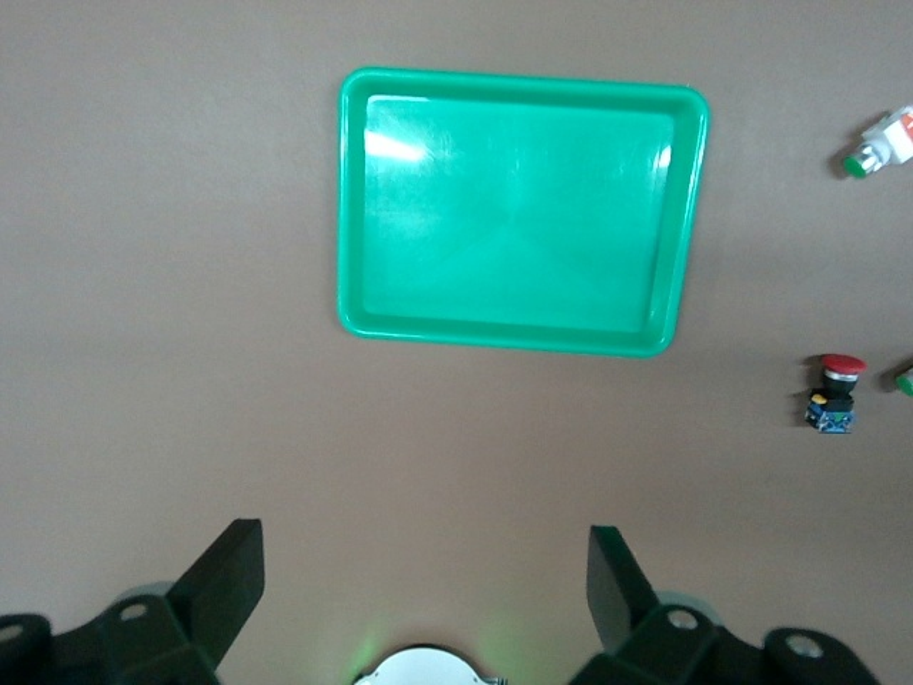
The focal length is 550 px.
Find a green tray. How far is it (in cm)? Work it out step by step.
Pixel: (521, 330)
Endpoints: (338, 202), (692, 224)
Size in the image = √((692 − 338)² + (224 − 202)²) = 355 px
True size ≈ 33.8 cm
Depth = focal length × true size ÷ size in the image = 550 × 33.8 ÷ 355 = 52.4 cm
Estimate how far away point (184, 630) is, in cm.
11.2
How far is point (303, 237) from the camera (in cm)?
56.0
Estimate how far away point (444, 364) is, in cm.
59.3
